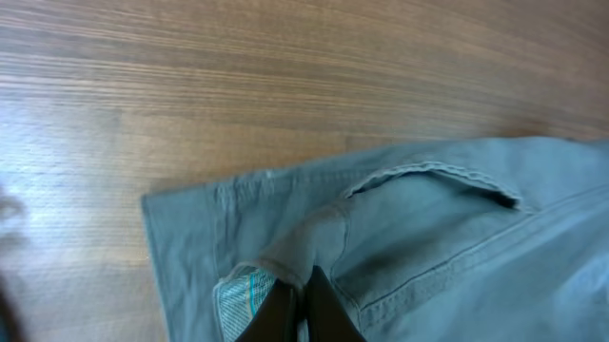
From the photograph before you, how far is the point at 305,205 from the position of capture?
9.22 inches

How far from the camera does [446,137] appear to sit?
30.0 cm

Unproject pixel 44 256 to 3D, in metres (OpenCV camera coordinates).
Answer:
(-0.147, 0.048, 0.173)

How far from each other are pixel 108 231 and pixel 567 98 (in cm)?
51.0

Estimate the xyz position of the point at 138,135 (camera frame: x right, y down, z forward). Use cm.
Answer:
(-10.8, -2.4, 19.8)

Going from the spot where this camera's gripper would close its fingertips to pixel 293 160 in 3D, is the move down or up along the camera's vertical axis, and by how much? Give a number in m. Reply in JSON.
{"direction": "up", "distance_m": 0.043}

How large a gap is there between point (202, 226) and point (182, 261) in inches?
0.99

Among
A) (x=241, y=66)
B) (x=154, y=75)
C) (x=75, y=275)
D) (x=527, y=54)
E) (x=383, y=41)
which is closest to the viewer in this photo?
(x=75, y=275)

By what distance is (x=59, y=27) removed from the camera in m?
0.189

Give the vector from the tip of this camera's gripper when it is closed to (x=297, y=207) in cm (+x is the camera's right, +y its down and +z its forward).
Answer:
(-0.5, -0.7, 13.6)

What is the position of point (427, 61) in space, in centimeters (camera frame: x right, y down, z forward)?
(12.0, -10.9, 30.2)

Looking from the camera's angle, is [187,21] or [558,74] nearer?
[187,21]

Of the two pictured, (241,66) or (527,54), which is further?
(527,54)

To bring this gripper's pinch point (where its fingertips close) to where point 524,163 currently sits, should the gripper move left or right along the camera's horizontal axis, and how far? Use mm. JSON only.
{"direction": "right", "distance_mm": 188}

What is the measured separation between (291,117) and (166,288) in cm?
14.7

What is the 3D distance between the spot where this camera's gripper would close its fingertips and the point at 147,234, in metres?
0.139

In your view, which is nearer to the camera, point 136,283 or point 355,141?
point 136,283

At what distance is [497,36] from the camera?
348 mm

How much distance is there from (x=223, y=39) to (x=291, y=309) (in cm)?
21.3

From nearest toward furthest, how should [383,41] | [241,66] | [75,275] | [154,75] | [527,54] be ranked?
[75,275] → [154,75] → [241,66] → [383,41] → [527,54]

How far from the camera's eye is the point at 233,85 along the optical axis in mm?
226

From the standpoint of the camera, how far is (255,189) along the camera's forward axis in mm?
222

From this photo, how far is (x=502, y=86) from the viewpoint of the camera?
34.1 cm

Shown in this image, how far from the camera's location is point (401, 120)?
281 mm

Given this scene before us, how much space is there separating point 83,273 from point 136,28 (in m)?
0.159

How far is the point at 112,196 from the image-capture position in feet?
0.619

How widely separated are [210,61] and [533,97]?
14.32 inches
